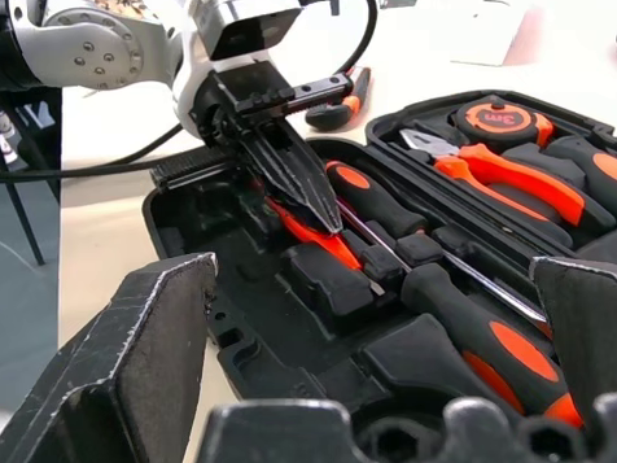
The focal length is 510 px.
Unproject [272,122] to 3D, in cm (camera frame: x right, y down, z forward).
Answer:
(-1.9, -5.8, 28.2)

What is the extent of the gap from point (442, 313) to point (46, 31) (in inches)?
10.16

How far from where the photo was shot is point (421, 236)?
250 mm

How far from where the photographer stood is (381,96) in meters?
0.492

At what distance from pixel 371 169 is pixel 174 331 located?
249 millimetres

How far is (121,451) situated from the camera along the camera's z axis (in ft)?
0.207

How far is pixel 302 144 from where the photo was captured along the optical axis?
0.280 metres

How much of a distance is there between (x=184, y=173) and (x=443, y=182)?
0.460 feet

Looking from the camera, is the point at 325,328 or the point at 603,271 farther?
the point at 325,328

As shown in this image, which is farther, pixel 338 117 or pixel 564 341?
pixel 338 117

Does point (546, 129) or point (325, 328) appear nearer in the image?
point (325, 328)

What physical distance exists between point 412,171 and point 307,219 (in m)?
0.079

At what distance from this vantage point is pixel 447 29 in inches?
21.11

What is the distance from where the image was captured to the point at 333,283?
0.751 ft

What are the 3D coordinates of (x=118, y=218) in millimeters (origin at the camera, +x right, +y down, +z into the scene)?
(-118, -8, 329)

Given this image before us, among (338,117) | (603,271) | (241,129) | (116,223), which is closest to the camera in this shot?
(603,271)

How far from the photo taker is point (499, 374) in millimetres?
183

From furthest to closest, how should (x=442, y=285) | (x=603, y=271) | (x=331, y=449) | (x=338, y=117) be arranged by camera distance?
1. (x=338, y=117)
2. (x=442, y=285)
3. (x=603, y=271)
4. (x=331, y=449)

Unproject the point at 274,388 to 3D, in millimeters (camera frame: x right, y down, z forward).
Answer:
(-12, 58, 188)

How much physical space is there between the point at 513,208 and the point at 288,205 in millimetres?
116

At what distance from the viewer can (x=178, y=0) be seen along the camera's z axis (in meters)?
0.302

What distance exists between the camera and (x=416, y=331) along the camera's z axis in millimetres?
201

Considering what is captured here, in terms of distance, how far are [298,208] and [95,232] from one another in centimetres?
13.5
